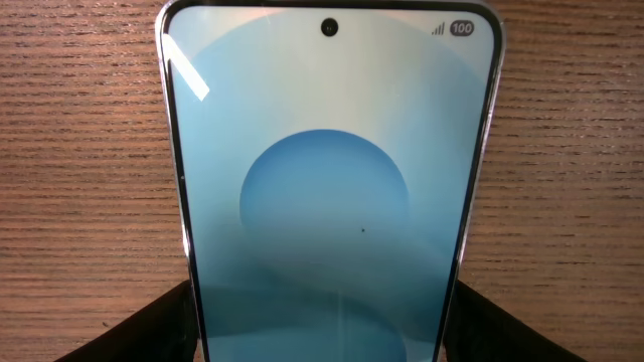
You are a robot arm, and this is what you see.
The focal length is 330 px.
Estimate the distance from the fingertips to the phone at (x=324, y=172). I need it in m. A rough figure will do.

0.04

